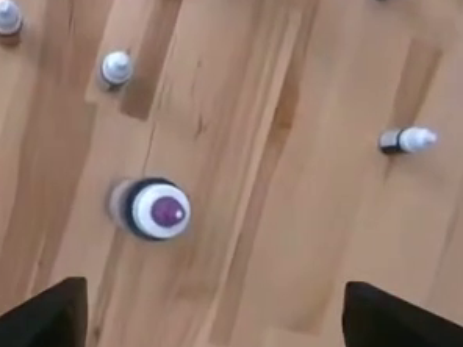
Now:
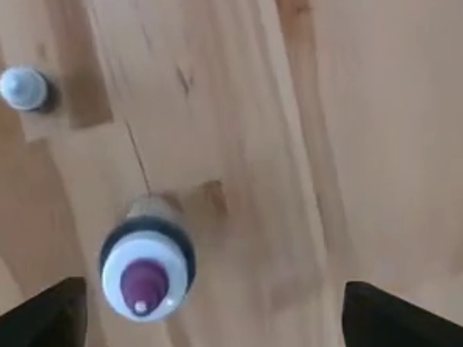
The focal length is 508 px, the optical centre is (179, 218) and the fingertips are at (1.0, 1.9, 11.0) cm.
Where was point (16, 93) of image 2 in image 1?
[119, 68]
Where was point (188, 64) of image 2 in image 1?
[208, 117]
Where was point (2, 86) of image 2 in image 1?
[111, 58]
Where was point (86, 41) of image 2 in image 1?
[158, 65]
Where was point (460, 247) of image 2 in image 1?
[301, 315]
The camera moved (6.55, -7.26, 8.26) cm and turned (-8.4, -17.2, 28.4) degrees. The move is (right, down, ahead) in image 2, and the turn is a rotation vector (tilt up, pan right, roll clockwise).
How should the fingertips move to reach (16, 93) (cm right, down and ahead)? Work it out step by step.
Same point in image 1: (119, 68)
Lens distortion: small
Without the rotation = (119, 68) rotated by (8.4, 17.2, -28.4) degrees = (181, -1)
Parallax in x = 181 − 16 = 165 px
Pixels from centre = 181 − 179 = 2 px
Depth = (focal length × move right − pixels from centre × move ahead) / parallax = (508 × 6.55 − 2 × 8.26) / 165 = (3327.4 − 16.52) / 165 = 3310.88 / 165 = 20.1 cm
Right of the camera = (x − centre x) × depth / focal length = (16 − 179) × 20.1 / 508 = -6.4 cm
Down from the camera = (y − centre y) × depth / focal length = (93 − 218) × 20.1 / 508 = -4.9 cm
Offset = (right, down, depth) − fingertips = (-6.4, -4.9, 20.1) − (1.0, 1.9, 11.0) = (-7.4, -6.8, 9.1) cm
Is that point where the fingertips would close? no
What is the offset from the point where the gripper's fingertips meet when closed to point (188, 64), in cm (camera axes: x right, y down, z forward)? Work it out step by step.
Same point in image 1: (208, 117)
Lens distortion: small
Without the rotation = (208, 117) rotated by (8.4, 17.2, -28.4) degrees = (289, -9)
Parallax in x = 289 − 188 = 101 px
Pixels from centre = 289 − 179 = 110 px
Depth = (focal length × move right − pixels from centre × move ahead) / parallax = (508 × 6.55 − 110 × 8.26) / 101 = (3327.4 − 908.6) / 101 = 2418.8 / 101 = 23.9 cm
Right of the camera = (x − centre x) × depth / focal length = (188 − 179) × 23.9 / 508 = 0.4 cm
Down from the camera = (y − centre y) × depth / focal length = (64 − 218) × 23.9 / 508 = -7.2 cm
Offset = (right, down, depth) − fingertips = (0.4, -7.2, 23.9) − (1.0, 1.9, 11.0) = (-0.6, -9.1, 12.9) cm
Is that point where the fingertips would close? no
